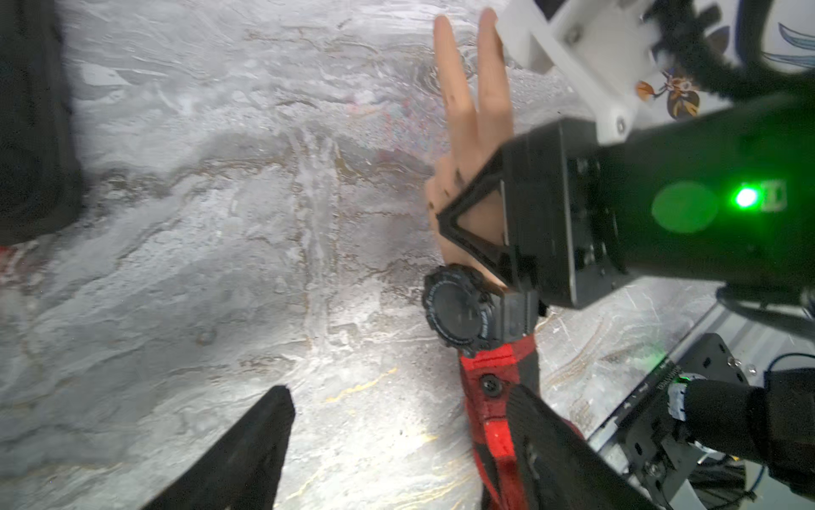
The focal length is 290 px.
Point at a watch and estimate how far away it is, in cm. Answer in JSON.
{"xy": [479, 315], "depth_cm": 17.9}
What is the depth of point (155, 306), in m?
0.213
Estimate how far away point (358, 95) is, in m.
0.303
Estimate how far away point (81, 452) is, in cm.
18.4
